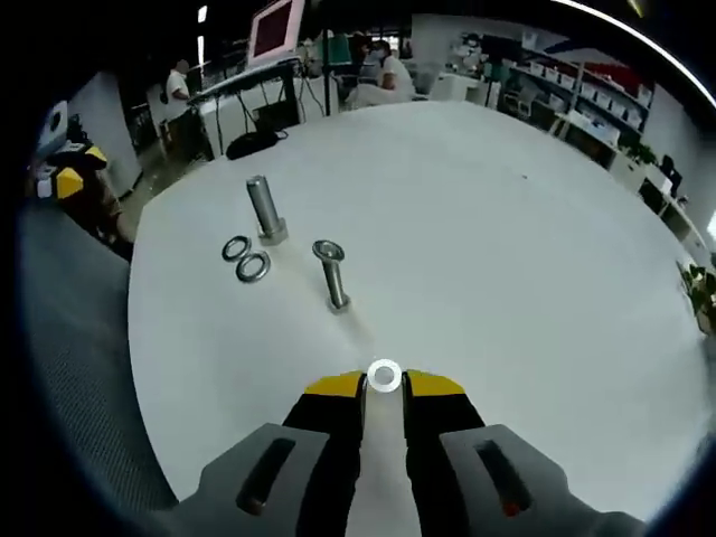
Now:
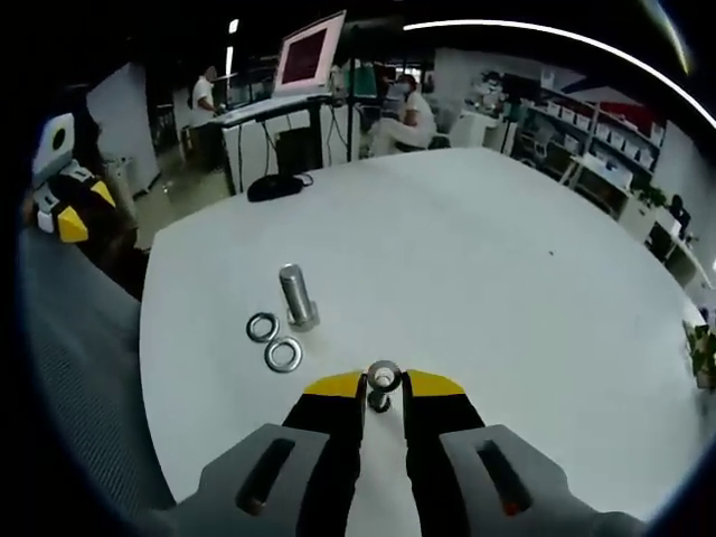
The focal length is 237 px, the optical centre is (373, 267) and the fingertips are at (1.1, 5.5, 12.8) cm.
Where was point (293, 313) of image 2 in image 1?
[263, 227]
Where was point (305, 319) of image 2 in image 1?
[274, 230]
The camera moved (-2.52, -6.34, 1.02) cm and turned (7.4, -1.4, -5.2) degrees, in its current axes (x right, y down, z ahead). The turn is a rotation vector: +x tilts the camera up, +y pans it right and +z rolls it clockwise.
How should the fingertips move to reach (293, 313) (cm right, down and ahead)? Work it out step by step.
Same point in image 1: (263, 227)
Lens distortion: too large to triangulate
Depth by eye ≈ 20.6 cm
Right of the camera ≈ -7.4 cm
Down from the camera ≈ 4.3 cm
From the fingertips = (right, down, depth) - fingertips = (-7.4, 4.3, 20.6) - (1.1, 5.5, 12.8) = (-8.5, -1.2, 7.8) cm
Would closing now pinch that exact spot? no
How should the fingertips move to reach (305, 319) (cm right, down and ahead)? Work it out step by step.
Same point in image 1: (274, 230)
Lens distortion: too large to triangulate
Depth by eye ≈ 21.0 cm
Right of the camera ≈ -6.3 cm
Down from the camera ≈ 4.9 cm
From the fingertips = (right, down, depth) - fingertips = (-6.3, 4.9, 21.0) - (1.1, 5.5, 12.8) = (-7.4, -0.6, 8.2) cm
Would closing now pinch that exact spot? no
